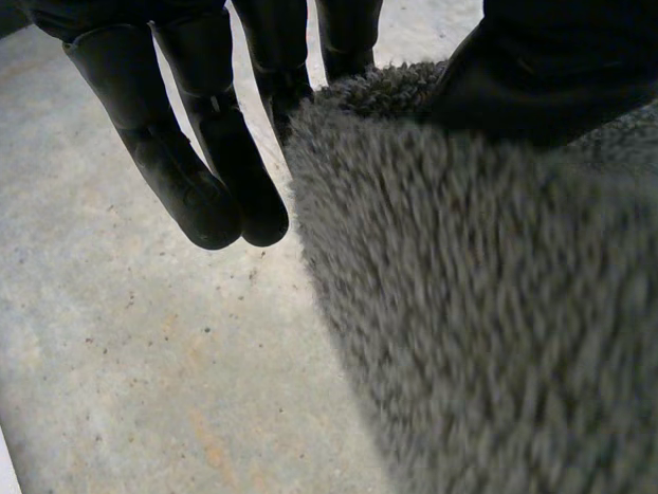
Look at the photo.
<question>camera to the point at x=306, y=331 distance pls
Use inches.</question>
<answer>approximately 22.1 inches</answer>
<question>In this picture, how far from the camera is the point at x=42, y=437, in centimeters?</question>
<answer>approximately 55.3 centimeters</answer>
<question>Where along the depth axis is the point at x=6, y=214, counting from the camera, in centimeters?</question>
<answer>approximately 74.5 centimeters</answer>
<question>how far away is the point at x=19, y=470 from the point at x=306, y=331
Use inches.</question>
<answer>approximately 16.3 inches</answer>
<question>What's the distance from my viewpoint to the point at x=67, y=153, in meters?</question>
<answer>approximately 0.789 meters</answer>
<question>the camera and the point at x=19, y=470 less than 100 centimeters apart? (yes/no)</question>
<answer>yes</answer>
